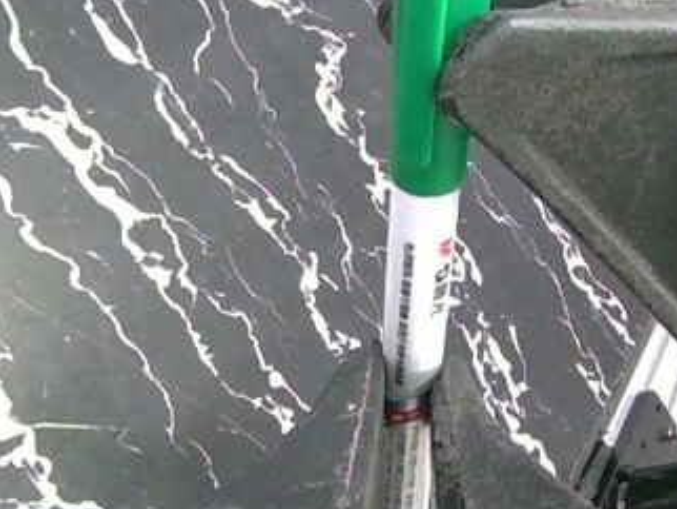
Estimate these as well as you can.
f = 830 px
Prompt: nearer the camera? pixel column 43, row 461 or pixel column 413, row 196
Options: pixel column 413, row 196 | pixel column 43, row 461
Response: pixel column 413, row 196

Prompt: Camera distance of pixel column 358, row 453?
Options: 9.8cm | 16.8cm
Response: 9.8cm

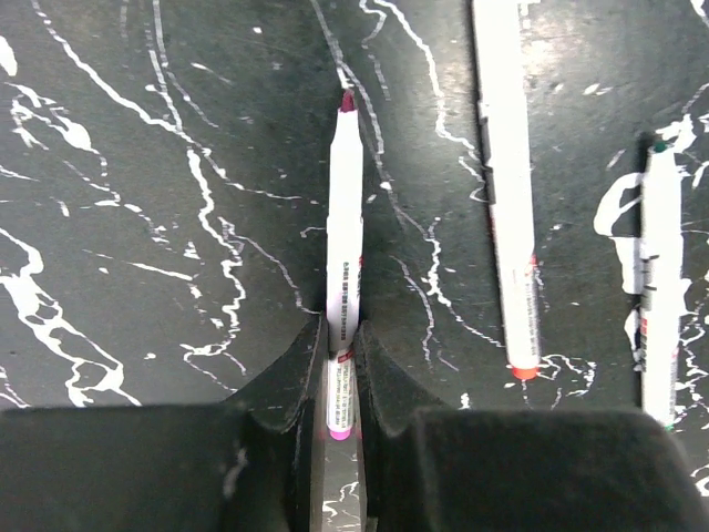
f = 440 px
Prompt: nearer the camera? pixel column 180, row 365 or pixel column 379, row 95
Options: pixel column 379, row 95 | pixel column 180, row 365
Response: pixel column 379, row 95

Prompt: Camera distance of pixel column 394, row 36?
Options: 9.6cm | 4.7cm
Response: 9.6cm

